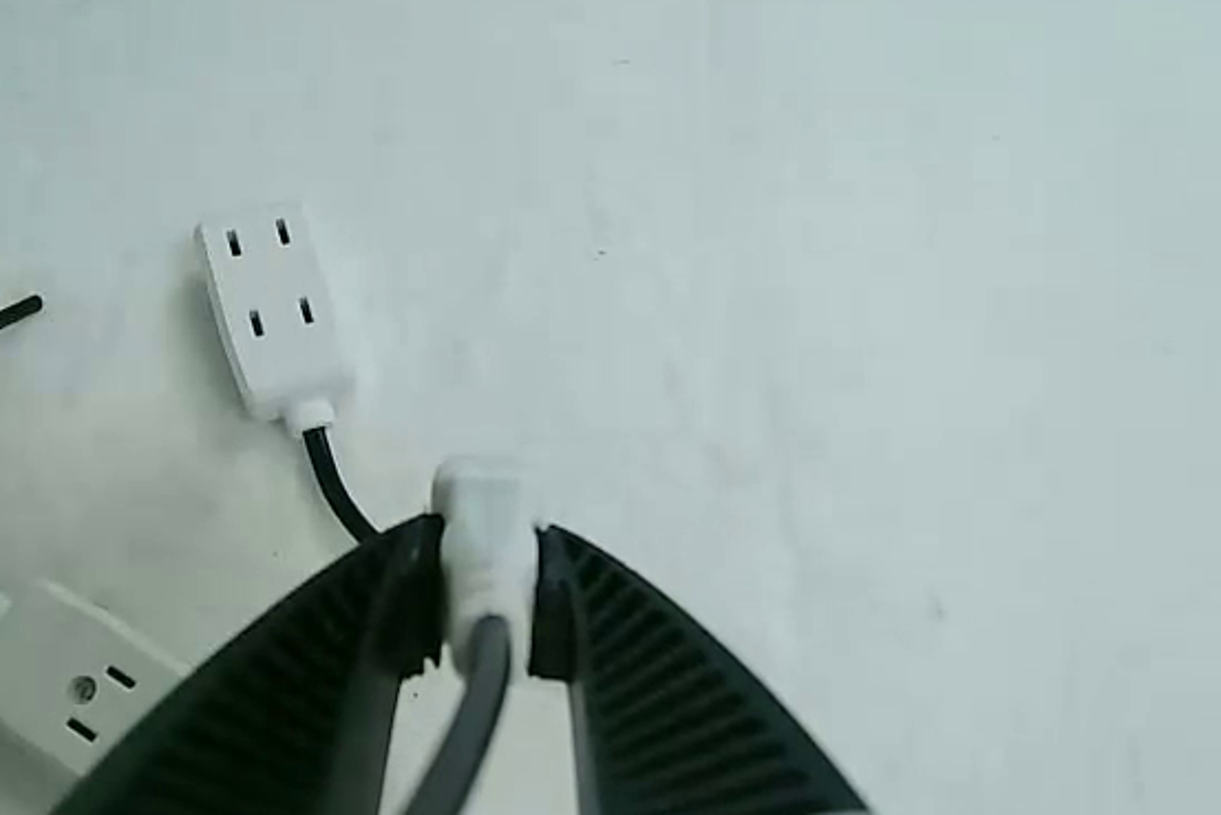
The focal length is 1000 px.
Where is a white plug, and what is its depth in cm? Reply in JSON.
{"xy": [478, 504], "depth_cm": 13.5}
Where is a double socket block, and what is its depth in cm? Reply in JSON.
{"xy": [270, 314], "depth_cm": 23.8}
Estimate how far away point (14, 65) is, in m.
0.290
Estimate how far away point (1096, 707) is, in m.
0.231
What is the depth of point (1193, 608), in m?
0.241
